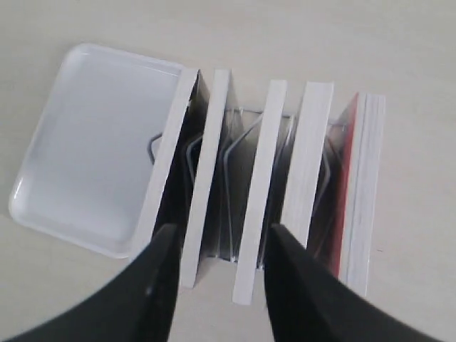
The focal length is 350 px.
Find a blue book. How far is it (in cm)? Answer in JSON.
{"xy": [261, 185], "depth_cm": 22.1}
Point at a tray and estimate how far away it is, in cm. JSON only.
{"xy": [85, 142], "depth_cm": 47.1}
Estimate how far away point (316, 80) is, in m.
0.444
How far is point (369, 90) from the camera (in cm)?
43.2
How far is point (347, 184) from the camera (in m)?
0.213
